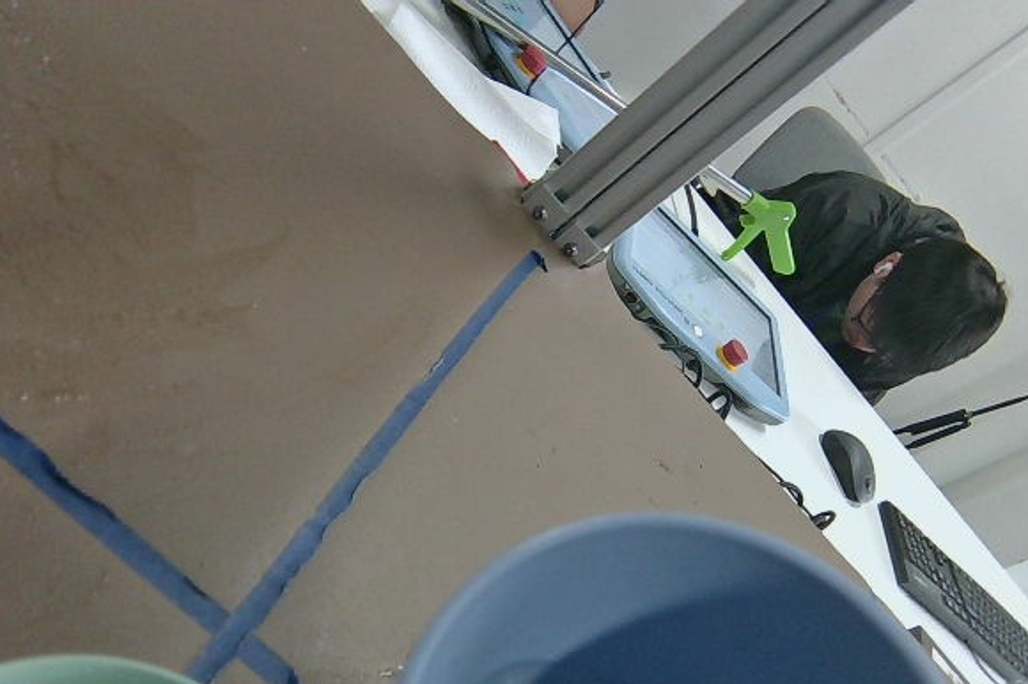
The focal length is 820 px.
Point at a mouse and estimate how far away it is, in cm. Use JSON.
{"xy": [849, 459], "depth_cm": 105.9}
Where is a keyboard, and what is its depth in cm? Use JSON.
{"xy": [927, 575], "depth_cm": 107.2}
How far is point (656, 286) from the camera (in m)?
0.863
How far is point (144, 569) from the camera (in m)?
0.262
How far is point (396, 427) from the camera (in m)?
0.376
